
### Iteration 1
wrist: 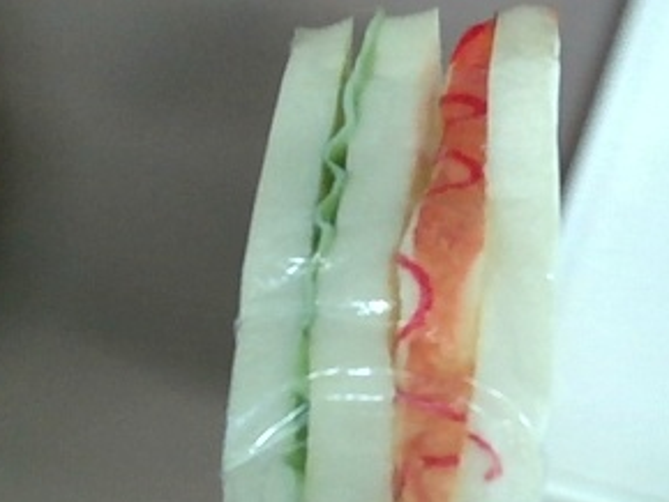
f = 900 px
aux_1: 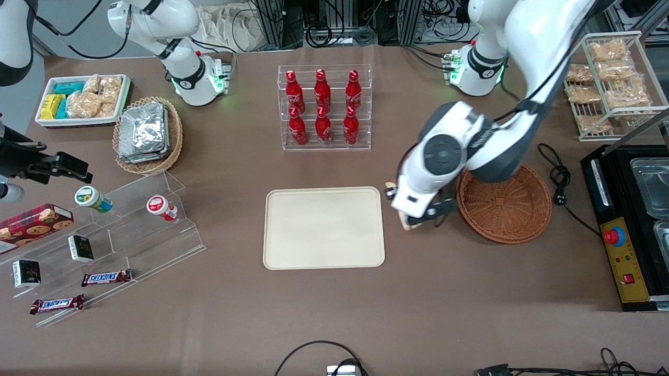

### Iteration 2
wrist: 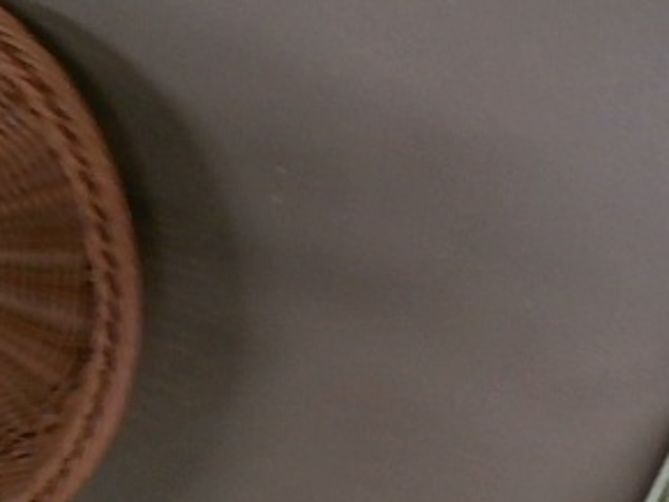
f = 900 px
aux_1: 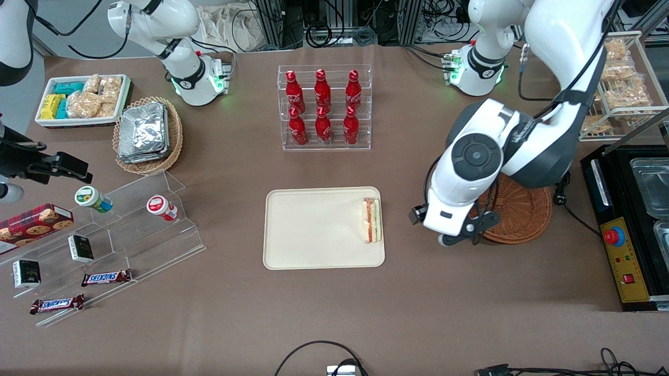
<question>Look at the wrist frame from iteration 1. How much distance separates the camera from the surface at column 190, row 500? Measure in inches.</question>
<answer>Looks like 15.4 in.</answer>
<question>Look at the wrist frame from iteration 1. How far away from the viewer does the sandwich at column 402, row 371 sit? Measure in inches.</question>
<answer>I'd estimate 5.4 in.</answer>
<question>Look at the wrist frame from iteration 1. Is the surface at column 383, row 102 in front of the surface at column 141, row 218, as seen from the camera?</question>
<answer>Yes.</answer>
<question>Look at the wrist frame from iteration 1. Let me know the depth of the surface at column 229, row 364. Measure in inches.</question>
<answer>It's about 14.5 in away.</answer>
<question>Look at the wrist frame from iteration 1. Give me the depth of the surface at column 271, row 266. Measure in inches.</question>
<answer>It's 6.1 in away.</answer>
